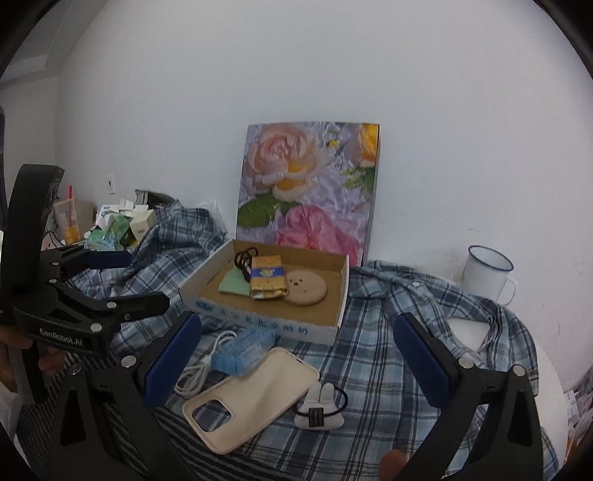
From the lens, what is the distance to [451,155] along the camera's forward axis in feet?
1.158

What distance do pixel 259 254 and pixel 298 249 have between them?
0.083m

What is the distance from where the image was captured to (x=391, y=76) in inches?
13.18

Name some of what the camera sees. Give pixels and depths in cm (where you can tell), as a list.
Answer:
- blue tissue pack [244, 350]: 22.8 cm
- white enamel mug [486, 273]: 28.7 cm
- beige phone case [252, 396]: 19.6 cm
- shallow cardboard box [259, 322]: 28.6 cm
- white bunny hair tie [320, 407]

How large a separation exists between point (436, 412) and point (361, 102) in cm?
53.0

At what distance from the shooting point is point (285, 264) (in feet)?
1.484

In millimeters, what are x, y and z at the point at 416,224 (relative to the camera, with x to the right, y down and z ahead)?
(265, -46, 439)

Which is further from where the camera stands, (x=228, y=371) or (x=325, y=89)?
(x=325, y=89)

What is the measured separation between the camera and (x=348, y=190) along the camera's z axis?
0.416 m

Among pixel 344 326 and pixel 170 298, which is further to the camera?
pixel 170 298

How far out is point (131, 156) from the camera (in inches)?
27.77

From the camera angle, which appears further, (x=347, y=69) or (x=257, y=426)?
(x=347, y=69)

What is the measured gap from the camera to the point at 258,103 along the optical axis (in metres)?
0.462

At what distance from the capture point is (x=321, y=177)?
434 millimetres

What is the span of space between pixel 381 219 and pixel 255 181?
29.0 centimetres

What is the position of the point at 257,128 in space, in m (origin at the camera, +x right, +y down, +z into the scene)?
(-0.084, -0.276, 0.475)

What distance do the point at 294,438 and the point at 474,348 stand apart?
29.0 centimetres

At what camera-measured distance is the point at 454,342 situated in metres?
0.232
